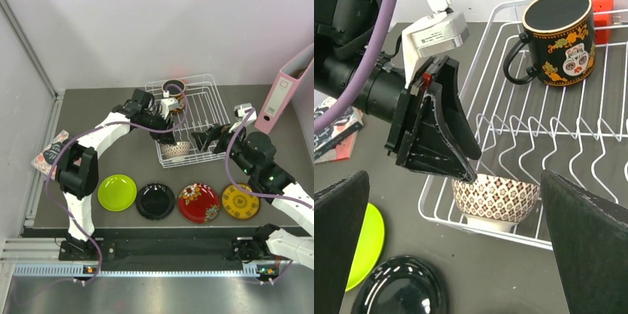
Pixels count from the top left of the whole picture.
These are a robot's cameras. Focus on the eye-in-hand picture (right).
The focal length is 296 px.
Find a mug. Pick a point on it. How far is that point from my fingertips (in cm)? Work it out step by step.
Where the fingertips would meet: pixel (454, 176), depth ≈ 14.9 cm
Mug: pixel (558, 36), depth ≈ 42.1 cm
Forward = object depth − fingertip depth = 42.1 − 14.9 = 27.2 cm
Right of the fingertips ≈ 14.2 cm
Down from the fingertips ≈ -16.3 cm
Distance = √(forward² + right² + down²) = √(27.2² + 14.2² + (-16.3)²) = 34.7 cm
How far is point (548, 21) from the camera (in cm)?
43.0
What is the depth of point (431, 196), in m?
0.497
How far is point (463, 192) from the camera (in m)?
0.348
